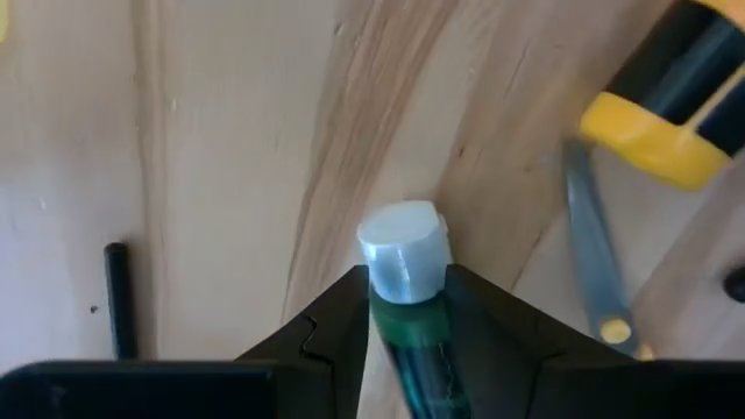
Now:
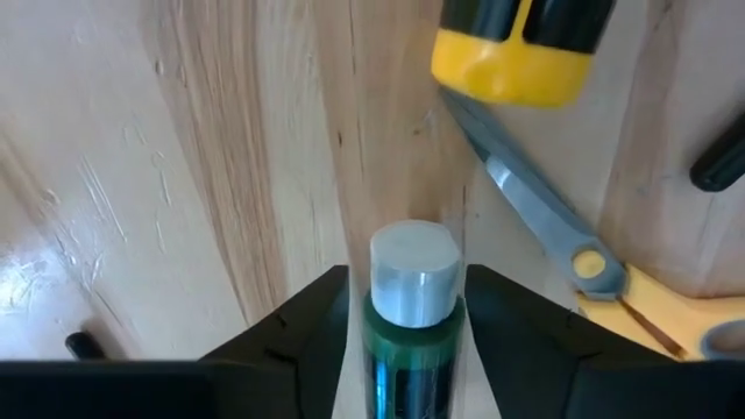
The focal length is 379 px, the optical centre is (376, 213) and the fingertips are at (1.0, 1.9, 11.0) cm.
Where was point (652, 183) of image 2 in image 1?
[691, 279]
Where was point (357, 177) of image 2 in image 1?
[459, 189]
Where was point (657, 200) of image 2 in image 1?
[688, 294]
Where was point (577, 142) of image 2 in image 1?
[649, 222]
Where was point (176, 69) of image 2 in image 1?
[353, 35]
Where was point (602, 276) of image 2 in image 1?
[624, 344]
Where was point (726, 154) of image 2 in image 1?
out of view
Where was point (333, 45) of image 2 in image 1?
[496, 70]
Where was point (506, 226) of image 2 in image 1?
[561, 275]
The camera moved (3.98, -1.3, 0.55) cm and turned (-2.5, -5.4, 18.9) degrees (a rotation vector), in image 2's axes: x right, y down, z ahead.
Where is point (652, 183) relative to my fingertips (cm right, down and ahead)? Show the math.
In image 1: (691, 279)
Lens distortion: small
Without the rotation = (691, 279) rotated by (2.5, 5.4, -18.9) degrees = (758, 147)
Shift in x = 758 − 652 = 106 px
Pixels from centre = 758 − 376 = 382 px
Depth = (focal length × move right − pixels from centre × move ahead) / shift = (379 × 3.98 − 382 × 0.55) / 106 = (1508.42 − 210.1) / 106 = 1298.32 / 106 = 12.2 cm
Right of the camera = (x − centre x) × depth / focal length = (652 − 376) × 12.2 / 379 = 8.9 cm
Down from the camera = (y − centre y) × depth / focal length = (183 − 213) × 12.2 / 379 = -1.0 cm
From the fingertips = (right, down, depth) − fingertips = (8.9, -1.0, 12.2) − (1.0, 1.9, 11.0) = (7.9, -2.9, 1.2) cm
Between the fingers? no
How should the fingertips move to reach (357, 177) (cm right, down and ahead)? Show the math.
In image 1: (459, 189)
Lens distortion: small
Without the rotation = (459, 189) rotated by (2.5, 5.4, -18.9) degrees = (482, 139)
Shift in x = 482 − 357 = 125 px
Pixels from centre = 482 − 376 = 106 px
Depth = (focal length × move right − pixels from centre × move ahead) / shift = (379 × 3.98 − 106 × 0.55) / 125 = (1508.42 − 58.3) / 125 = 1450.12 / 125 = 11.6 cm
Right of the camera = (x − centre x) × depth / focal length = (357 − 376) × 11.6 / 379 = -0.6 cm
Down from the camera = (y − centre y) × depth / focal length = (177 − 213) × 11.6 / 379 = -1.1 cm
From the fingertips = (right, down, depth) − fingertips = (-0.6, -1.1, 11.6) − (1.0, 1.9, 11.0) = (-1.6, -3.0, 0.6) cm
Between the fingers? no
